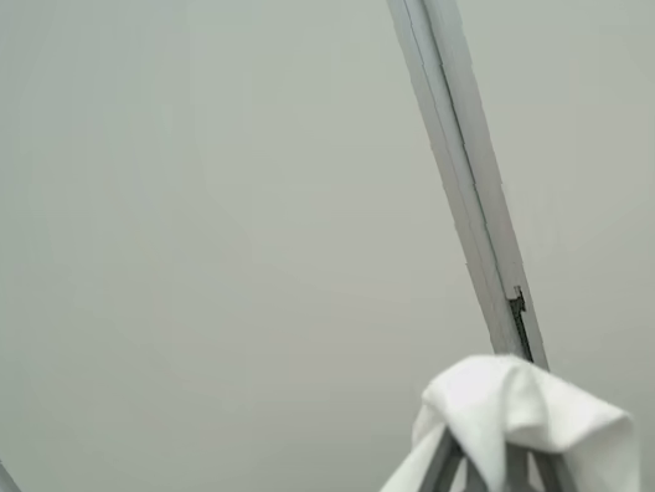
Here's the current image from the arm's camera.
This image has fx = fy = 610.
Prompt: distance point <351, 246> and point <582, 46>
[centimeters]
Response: 27.8

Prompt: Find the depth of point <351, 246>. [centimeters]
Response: 63.2

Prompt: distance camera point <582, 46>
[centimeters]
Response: 50.3

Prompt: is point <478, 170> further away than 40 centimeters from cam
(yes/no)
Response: Yes

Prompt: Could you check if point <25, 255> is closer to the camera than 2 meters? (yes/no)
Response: Yes

